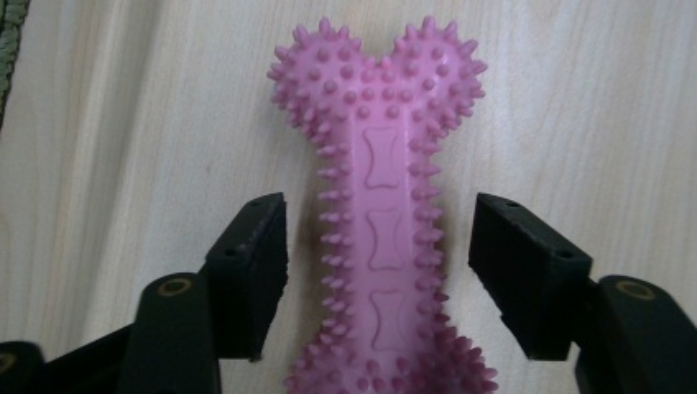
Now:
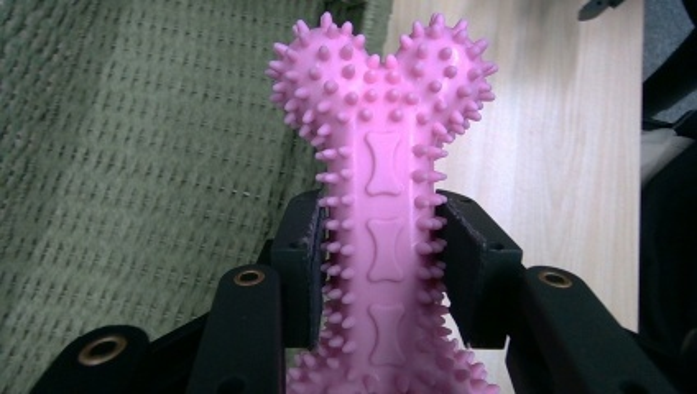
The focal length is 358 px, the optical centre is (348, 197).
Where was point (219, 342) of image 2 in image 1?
on the gripper
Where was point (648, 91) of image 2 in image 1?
out of view
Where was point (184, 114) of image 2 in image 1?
out of view
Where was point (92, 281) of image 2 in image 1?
out of view
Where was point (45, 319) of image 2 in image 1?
out of view
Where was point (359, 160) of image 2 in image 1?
moved
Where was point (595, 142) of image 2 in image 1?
out of view
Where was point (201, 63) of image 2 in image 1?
out of view
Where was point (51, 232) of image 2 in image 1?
out of view
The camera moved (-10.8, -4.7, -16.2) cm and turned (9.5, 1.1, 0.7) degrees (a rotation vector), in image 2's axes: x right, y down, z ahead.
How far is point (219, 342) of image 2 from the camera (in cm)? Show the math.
Match in image 1: it moves with the camera, so can't triangulate
Estimated depth ≈ 5.3 cm
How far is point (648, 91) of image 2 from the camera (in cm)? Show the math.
Match in image 1: out of view, so can't triangulate
Estimated depth ≈ 52.2 cm
